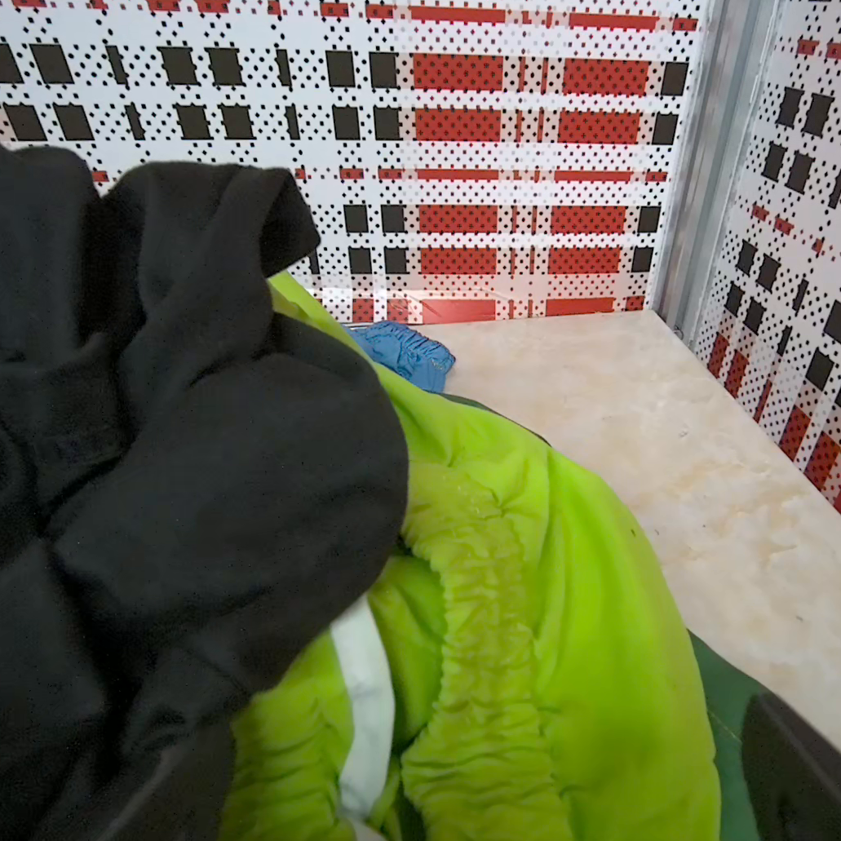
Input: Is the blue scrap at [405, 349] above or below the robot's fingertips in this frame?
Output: In the frame, the blue scrap at [405, 349] is above the robot's fingertips.
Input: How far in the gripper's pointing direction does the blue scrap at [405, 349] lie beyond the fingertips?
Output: The blue scrap at [405, 349]: 12.0 inches.
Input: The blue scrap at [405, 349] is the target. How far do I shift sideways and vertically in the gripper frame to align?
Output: Move the gripper 2.2 inches to the left and 1.7 inches down.
